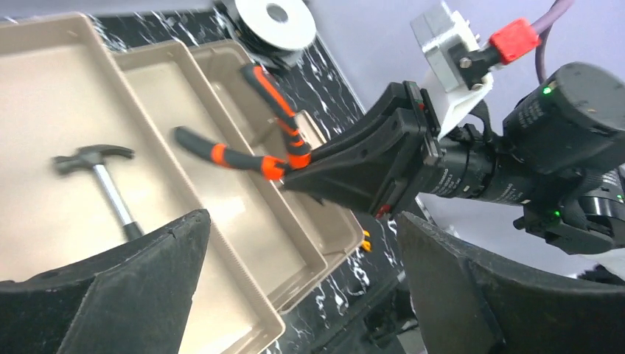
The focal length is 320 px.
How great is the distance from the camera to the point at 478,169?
24.1cm

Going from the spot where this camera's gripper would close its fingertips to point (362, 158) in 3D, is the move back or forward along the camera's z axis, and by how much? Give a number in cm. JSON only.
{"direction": "forward", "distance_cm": 9.0}

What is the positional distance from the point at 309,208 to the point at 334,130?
235 millimetres

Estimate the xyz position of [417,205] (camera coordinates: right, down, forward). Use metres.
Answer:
(0.295, 0.067, 0.848)

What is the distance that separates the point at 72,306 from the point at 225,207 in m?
0.37

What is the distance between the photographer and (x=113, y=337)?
0.08 meters

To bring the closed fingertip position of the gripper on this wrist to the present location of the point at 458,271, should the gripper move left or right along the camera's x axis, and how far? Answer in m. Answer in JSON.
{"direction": "right", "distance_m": 0.045}

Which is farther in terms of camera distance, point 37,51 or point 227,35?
point 227,35

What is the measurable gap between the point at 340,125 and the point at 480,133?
0.54 m

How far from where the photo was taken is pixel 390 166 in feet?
0.77

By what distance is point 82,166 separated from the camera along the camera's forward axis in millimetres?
297

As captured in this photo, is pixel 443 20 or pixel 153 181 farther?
pixel 153 181

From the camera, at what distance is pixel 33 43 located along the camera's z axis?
30.9 cm

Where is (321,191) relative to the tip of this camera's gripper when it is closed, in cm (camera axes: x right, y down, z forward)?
(1.5, -0.8, 12.6)

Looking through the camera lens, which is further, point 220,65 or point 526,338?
point 220,65

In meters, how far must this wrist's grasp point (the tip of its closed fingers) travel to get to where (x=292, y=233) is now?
0.31

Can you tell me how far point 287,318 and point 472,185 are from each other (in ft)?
1.36

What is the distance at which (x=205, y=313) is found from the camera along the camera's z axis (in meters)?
0.31

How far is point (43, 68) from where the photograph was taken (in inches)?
12.42

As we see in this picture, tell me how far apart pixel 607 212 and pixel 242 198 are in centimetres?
38.0

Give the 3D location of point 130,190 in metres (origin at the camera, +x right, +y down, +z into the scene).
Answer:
(-0.177, 0.011, 0.317)

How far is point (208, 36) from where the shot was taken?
681mm

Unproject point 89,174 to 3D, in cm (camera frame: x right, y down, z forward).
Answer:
(-21.0, -0.6, 30.4)

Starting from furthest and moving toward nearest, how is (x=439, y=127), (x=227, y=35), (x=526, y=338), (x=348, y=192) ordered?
(x=227, y=35), (x=348, y=192), (x=439, y=127), (x=526, y=338)

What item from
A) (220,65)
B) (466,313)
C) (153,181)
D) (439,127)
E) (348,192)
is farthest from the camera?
(220,65)

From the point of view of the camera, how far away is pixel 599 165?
0.22 metres

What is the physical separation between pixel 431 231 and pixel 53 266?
307 millimetres
